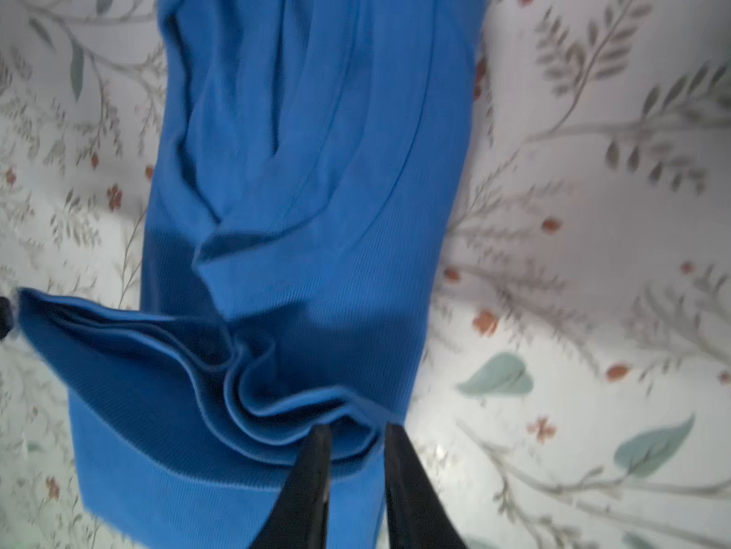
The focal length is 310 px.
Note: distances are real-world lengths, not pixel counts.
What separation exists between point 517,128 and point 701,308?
9.4 cm

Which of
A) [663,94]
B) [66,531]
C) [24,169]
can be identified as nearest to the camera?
[663,94]

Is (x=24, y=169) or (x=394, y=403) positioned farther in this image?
(x=24, y=169)

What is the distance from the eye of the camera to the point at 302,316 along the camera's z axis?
0.508 feet

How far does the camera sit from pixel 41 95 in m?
0.225

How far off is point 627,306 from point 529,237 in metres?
0.044

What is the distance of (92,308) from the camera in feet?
0.478

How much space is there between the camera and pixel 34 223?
242 mm

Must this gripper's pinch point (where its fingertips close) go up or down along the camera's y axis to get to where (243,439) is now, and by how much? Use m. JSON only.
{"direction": "down", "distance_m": 0.020}

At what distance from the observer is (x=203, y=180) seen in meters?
0.168

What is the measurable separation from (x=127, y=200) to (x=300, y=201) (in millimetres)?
145

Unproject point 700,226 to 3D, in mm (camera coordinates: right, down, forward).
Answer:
(124, -17, 116)

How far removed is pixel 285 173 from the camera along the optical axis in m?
0.148

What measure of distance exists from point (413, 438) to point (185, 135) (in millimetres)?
199

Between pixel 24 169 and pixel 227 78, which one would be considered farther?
pixel 24 169

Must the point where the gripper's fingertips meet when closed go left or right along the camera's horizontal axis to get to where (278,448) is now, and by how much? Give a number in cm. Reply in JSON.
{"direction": "left", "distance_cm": 3.5}

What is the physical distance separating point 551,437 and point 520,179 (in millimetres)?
106

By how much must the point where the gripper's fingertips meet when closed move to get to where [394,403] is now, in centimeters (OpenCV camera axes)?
(1.7, 0.9, 5.3)

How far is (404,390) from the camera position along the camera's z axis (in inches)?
5.85

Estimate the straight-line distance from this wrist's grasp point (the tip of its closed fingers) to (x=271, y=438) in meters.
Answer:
0.054

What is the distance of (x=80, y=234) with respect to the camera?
0.737 ft

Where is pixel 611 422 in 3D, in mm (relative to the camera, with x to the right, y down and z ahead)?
(102, 57, 130)

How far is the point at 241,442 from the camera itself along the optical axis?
0.135 metres

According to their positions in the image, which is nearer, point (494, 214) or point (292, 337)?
point (494, 214)

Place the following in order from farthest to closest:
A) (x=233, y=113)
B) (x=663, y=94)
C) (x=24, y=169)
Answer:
(x=24, y=169) > (x=233, y=113) > (x=663, y=94)

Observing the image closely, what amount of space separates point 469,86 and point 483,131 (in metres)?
0.019

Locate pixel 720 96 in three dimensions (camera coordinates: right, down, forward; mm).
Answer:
(126, -59, 110)
